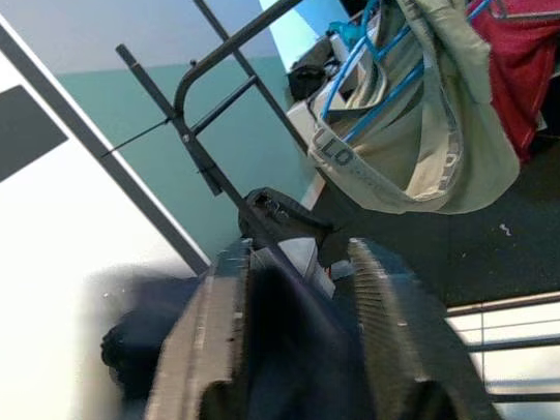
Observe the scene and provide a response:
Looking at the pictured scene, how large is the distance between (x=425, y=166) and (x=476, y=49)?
0.134 meters

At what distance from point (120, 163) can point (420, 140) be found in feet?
3.622

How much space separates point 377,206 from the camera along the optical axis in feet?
1.635

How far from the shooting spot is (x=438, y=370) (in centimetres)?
6.9

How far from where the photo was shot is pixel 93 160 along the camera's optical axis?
1286 mm

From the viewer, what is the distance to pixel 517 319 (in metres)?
0.975

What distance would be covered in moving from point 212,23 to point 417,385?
0.859m

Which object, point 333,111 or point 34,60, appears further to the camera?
point 34,60

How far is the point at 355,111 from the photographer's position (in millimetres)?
483

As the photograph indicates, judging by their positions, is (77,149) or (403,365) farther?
(77,149)

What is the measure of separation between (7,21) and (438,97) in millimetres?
1302

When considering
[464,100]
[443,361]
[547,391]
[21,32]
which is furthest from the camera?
[21,32]

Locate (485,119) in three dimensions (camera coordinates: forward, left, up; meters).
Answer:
(0.475, -0.232, 0.102)

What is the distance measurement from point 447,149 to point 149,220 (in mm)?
1099

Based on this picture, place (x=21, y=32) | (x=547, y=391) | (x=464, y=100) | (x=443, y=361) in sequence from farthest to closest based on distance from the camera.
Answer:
(x=21, y=32) → (x=547, y=391) → (x=464, y=100) → (x=443, y=361)

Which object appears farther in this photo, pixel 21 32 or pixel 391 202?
pixel 21 32

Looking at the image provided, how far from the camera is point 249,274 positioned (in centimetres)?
9.2

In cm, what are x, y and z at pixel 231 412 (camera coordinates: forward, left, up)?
(7.1, 0.8, -3.4)

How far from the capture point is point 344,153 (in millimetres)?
459

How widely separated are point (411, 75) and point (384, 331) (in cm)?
44.4

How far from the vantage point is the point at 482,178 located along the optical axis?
50.4 cm

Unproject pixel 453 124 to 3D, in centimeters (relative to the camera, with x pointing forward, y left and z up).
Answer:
(47.6, -19.6, 9.7)

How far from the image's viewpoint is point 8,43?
117.9cm
